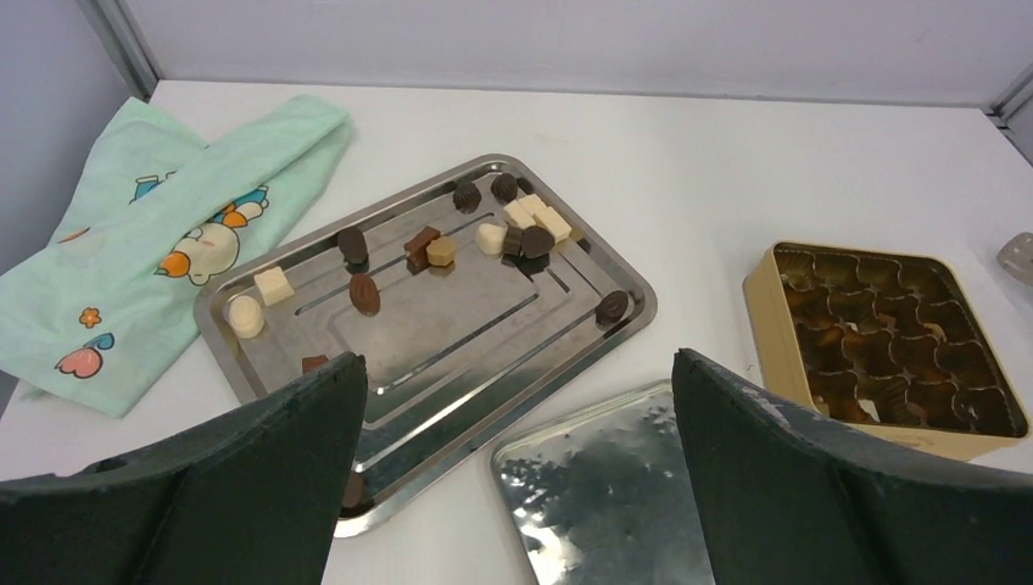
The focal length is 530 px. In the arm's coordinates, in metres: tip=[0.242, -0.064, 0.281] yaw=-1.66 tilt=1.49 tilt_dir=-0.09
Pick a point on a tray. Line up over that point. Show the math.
Tray: pixel (483, 334)
Going straight down, the gripper lands at: (485, 538)
Offset right in the image ≈ -0.009 m
Offset up in the image ≈ 0.165 m
Image right, in the arm's axes = (cos(yaw), sin(yaw)) = (cos(-1.66), sin(-1.66)) = (-0.089, -0.996)
Image up, in the arm's axes = (-sin(yaw), cos(yaw)) = (0.996, -0.089)
Move = offset right × image right + offset up × image up = -0.009 × (-0.089, -0.996) + 0.165 × (0.996, -0.089) = (0.165, -0.006) m
New position = tip + move = (0.242, -0.064) + (0.165, -0.006) = (0.407, -0.070) m
Distance to move = √(0.165² + (-0.006)²) = 0.165 m
Lined up before moving (within 0.02 m)? 0.165 ≥ 0.02, so no
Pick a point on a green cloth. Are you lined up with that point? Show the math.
Green cloth: pixel (98, 328)
Going straight down, the gripper lands at: (485, 538)
Offset right in the image ≈ -0.302 m
Offset up in the image ≈ 0.136 m
Image right, in the arm's axes = (cos(yaw), sin(yaw)) = (cos(-1.66), sin(-1.66)) = (-0.089, -0.996)
Image up, in the arm's axes = (-sin(yaw), cos(yaw)) = (0.996, -0.089)
Move = offset right × image right + offset up × image up = -0.302 × (-0.089, -0.996) + 0.136 × (0.996, -0.089) = (0.162, 0.289) m
New position = tip + move = (0.242, -0.064) + (0.162, 0.289) = (0.404, 0.225) m
Distance to move = √(0.162² + 0.289²) = 0.331 m
Lined up (within 0.02 m)? 0.331 ≥ 0.02, so no
